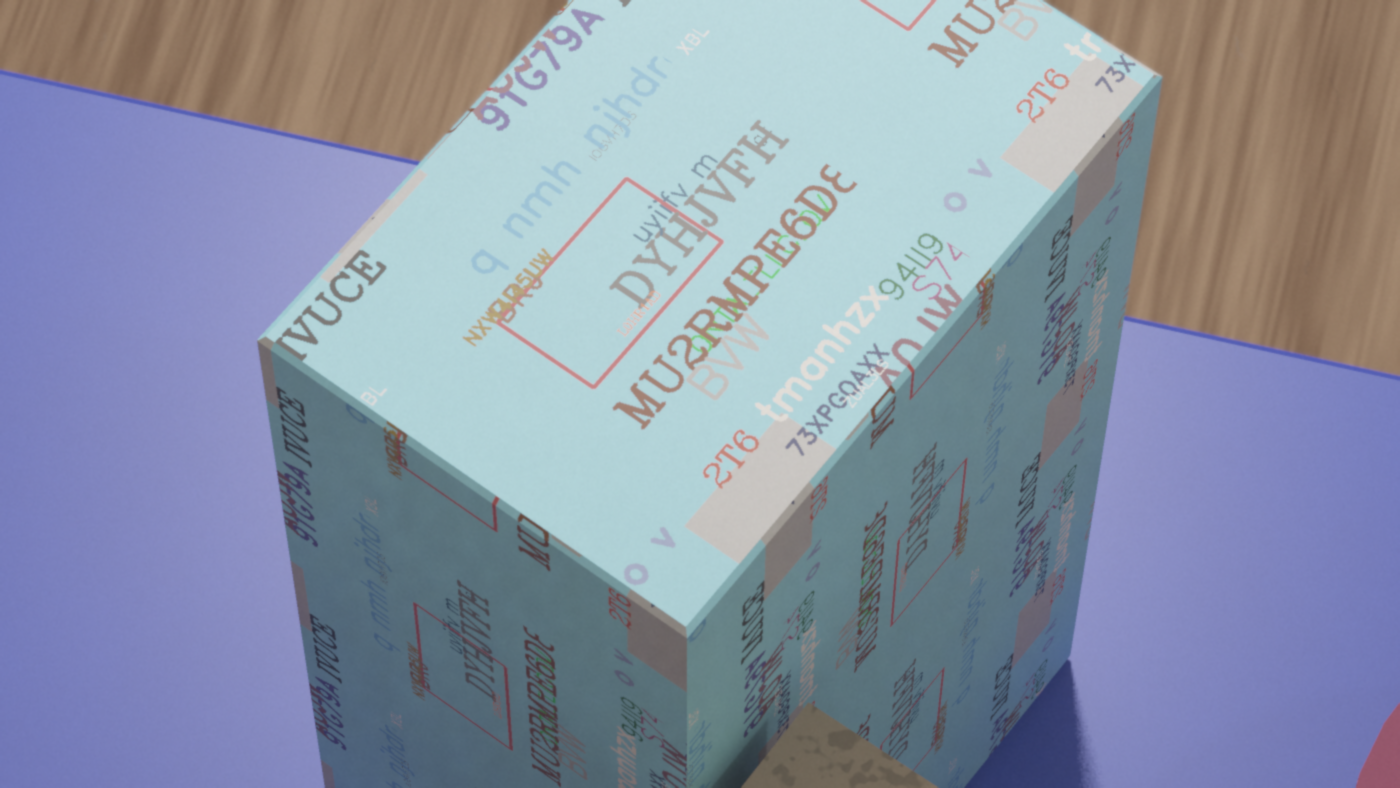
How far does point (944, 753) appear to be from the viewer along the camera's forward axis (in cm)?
73.1

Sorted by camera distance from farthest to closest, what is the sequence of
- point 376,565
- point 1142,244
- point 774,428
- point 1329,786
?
point 1142,244 > point 1329,786 > point 376,565 > point 774,428

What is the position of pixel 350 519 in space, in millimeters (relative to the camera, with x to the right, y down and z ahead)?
(-43, 15, 628)

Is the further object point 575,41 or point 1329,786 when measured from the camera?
point 1329,786

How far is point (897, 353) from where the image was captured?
1.972 feet

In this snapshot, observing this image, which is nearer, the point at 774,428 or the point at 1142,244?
the point at 774,428

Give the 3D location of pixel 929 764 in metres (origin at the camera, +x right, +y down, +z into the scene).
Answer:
(0.033, 0.053, 0.727)

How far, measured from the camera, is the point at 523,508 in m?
0.591

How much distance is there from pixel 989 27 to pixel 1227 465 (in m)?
0.175

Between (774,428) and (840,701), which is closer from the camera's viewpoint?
(774,428)

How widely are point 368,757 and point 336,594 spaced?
48 millimetres

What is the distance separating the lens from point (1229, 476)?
0.781m

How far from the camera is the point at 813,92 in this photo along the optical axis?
2.027ft

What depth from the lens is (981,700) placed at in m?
0.732

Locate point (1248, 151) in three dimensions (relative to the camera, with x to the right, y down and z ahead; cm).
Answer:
(17.6, -7.8, 163.1)

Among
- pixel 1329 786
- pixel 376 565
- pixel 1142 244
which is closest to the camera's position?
pixel 376 565

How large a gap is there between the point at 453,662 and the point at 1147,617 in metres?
0.161

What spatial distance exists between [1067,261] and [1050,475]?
0.063 m

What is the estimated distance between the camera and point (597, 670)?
0.611m

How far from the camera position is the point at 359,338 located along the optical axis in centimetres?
60.2

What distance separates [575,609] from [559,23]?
0.243 feet

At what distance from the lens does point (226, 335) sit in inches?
31.19

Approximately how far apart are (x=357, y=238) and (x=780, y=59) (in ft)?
0.186
